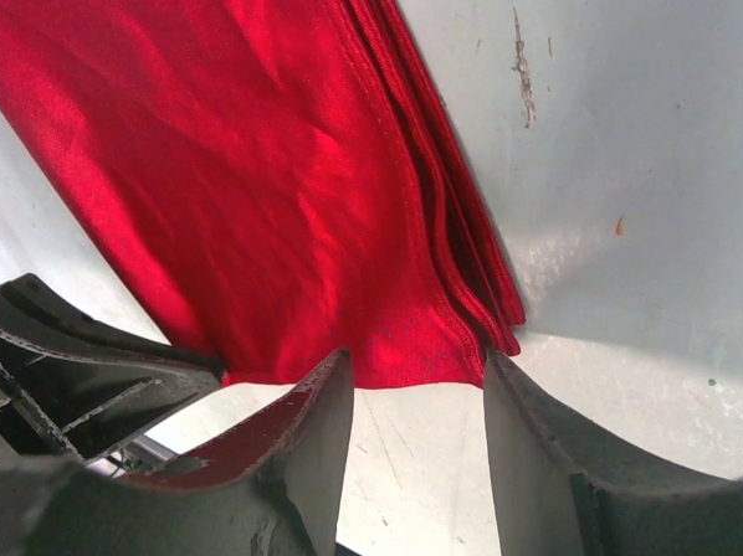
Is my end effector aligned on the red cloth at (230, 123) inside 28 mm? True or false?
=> False.
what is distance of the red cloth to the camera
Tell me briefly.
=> 189 mm.
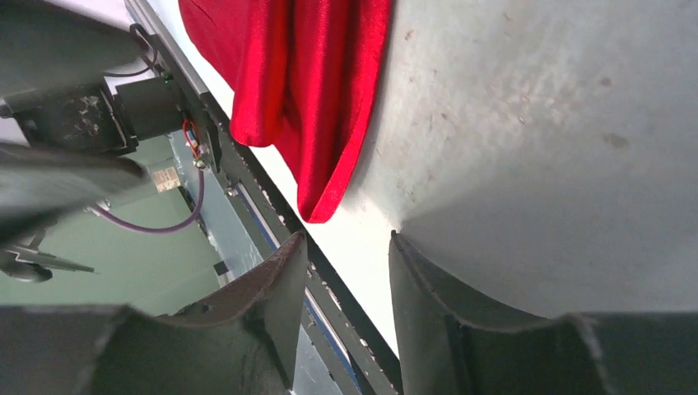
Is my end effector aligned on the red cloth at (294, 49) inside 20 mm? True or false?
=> False.
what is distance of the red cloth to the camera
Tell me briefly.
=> 150 mm.
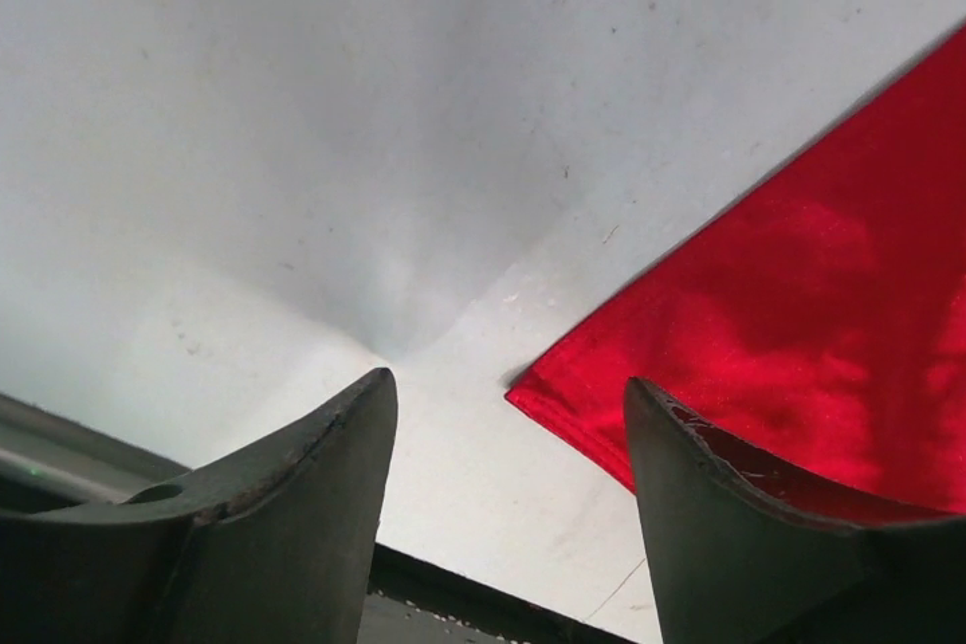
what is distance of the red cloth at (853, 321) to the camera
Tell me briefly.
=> 162 mm.
